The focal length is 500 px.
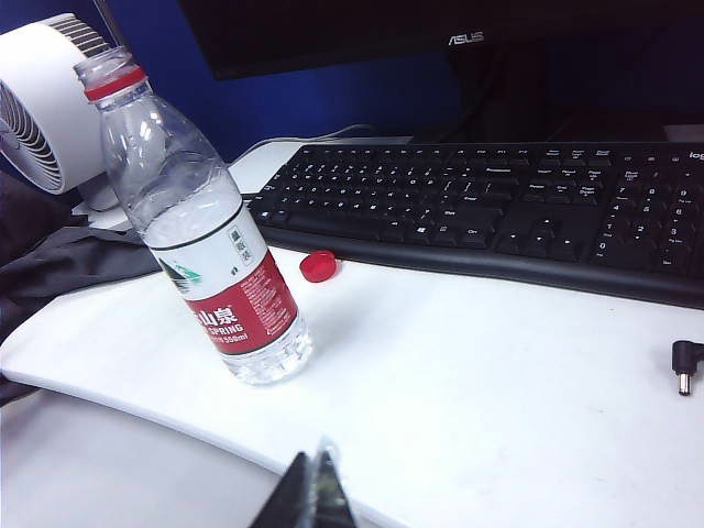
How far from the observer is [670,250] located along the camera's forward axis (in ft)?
1.05

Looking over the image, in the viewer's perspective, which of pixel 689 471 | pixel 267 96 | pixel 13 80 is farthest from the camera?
pixel 267 96

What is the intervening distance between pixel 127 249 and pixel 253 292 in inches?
12.98

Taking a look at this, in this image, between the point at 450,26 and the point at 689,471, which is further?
the point at 450,26

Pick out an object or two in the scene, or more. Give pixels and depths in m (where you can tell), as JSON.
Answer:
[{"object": "table", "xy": [495, 362], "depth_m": 0.319}, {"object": "black cable plug", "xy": [684, 369]}, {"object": "bottle", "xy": [210, 232], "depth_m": 0.283}, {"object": "red cap", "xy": [318, 266], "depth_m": 0.446}]

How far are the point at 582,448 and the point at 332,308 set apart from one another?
0.683 feet

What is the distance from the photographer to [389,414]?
1.019 ft

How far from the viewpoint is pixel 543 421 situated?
278mm

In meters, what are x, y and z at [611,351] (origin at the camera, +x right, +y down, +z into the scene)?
(0.151, 0.053, 0.301)

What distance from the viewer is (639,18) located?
0.33m

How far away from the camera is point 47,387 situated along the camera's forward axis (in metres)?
0.44

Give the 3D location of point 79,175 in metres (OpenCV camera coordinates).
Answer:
(-0.367, -0.115, 0.663)

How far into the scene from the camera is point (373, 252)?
434mm

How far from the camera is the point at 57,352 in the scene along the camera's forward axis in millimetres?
467

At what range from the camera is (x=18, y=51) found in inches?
22.90

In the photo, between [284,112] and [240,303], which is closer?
[240,303]

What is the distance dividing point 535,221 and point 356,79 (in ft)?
1.20

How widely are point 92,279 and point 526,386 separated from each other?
18.14 inches
